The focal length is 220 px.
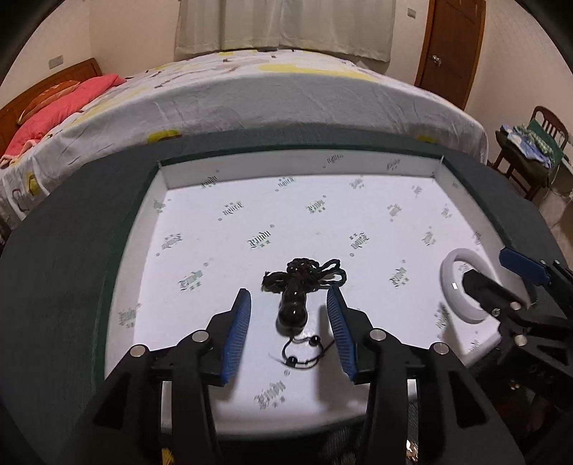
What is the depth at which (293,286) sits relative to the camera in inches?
4.93

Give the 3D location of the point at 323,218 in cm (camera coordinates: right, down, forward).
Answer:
(2.9, -1.7, 18.0)

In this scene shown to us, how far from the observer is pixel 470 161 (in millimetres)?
352

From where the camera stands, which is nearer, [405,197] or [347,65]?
[405,197]

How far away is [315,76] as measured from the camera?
318mm

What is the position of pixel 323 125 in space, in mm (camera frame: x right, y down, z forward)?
(64, -211, 364)

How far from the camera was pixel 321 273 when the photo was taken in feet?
0.459

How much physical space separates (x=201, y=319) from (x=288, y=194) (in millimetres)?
129

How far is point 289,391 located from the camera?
0.098 metres

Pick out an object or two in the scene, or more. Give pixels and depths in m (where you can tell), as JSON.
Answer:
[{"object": "shallow white tray", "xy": [251, 168], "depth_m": 0.201}, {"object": "bed", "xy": [287, 89], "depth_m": 0.328}, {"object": "bangle", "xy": [453, 283]}, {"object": "knotted black cord", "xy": [294, 309]}]

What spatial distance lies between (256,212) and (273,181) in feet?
0.147

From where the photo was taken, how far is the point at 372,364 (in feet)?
0.206

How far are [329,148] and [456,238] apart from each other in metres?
0.158

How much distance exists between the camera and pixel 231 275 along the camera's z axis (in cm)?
14.3

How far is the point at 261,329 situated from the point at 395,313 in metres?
0.088

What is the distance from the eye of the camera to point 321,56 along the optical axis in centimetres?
91.6

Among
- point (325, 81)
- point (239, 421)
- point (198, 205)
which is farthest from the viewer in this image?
point (325, 81)

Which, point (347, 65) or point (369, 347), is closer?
point (369, 347)
